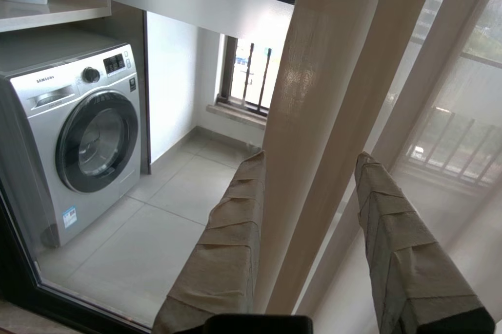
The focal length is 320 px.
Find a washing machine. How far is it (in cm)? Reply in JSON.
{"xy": [62, 71], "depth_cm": 116.3}
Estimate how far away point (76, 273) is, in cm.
143.1
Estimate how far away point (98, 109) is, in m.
1.34
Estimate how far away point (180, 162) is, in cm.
215.9
